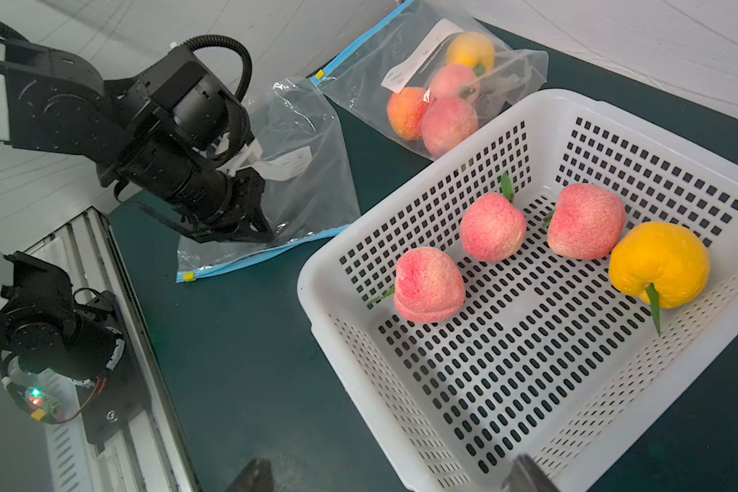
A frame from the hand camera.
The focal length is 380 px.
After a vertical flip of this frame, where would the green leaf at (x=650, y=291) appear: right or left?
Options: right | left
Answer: right
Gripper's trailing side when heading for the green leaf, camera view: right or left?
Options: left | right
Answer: left
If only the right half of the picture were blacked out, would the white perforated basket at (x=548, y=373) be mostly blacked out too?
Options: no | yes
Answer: yes
